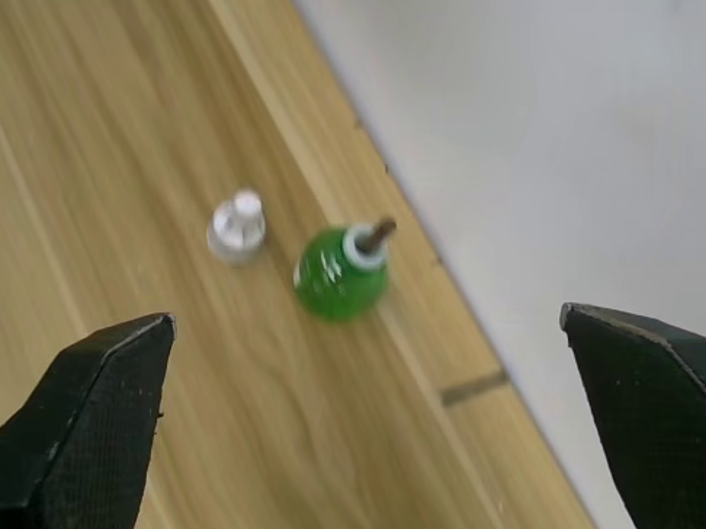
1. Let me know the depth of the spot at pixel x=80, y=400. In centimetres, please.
About 6.5 cm.
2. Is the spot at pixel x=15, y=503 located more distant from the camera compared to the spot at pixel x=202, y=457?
No.
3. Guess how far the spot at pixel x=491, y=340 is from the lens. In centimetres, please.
About 33.4 cm.
